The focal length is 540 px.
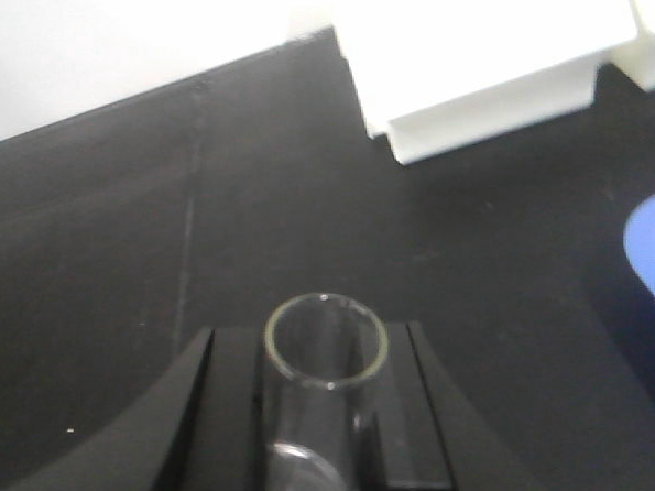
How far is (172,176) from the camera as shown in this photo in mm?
466

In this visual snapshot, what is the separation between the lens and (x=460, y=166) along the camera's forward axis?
36.2 centimetres

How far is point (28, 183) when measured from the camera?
0.54 m

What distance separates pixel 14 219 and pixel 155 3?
0.25m

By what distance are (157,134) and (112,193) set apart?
0.09 m

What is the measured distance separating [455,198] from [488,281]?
7.0cm

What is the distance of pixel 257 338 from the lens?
10.1cm

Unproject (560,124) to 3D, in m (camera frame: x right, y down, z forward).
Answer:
(0.152, -0.079, 0.361)

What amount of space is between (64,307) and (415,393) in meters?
0.36

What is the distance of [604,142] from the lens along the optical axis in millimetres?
337

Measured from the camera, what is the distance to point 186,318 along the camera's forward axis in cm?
34.0

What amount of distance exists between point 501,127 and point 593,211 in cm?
8.9

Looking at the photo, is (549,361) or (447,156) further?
(447,156)

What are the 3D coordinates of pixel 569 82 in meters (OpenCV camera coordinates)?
(0.150, -0.102, 0.343)

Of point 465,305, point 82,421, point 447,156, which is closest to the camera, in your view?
point 465,305

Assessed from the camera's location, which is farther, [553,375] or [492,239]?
[492,239]

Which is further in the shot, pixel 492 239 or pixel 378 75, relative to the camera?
pixel 378 75

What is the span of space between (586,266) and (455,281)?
0.209ft

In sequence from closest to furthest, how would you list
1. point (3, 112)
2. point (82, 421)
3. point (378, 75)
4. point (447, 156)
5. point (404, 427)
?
point (404, 427), point (82, 421), point (378, 75), point (447, 156), point (3, 112)

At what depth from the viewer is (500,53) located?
0.32m

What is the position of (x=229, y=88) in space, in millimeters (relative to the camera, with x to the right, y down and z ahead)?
(-101, -162, 555)

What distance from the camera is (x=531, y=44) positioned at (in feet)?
1.05

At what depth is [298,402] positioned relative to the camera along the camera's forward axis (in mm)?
89
